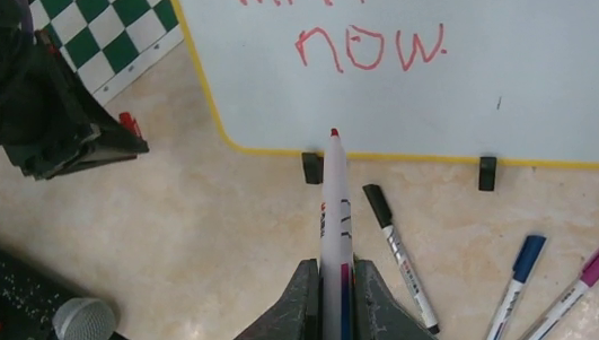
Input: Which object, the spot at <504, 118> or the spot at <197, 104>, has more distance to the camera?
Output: The spot at <197, 104>
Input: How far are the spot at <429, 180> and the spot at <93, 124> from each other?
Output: Approximately 10.8 inches
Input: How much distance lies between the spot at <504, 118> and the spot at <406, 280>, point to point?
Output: Approximately 6.2 inches
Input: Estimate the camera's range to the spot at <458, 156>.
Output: Approximately 15.4 inches
